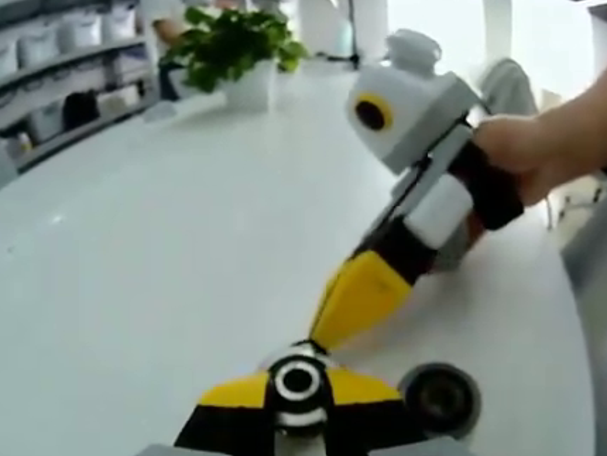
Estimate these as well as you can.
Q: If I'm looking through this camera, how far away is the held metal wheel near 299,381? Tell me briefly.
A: Around 11.7 centimetres.
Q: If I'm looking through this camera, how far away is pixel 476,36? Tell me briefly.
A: Around 363.7 centimetres.
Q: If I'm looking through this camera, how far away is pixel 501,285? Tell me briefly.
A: Around 17.9 centimetres.
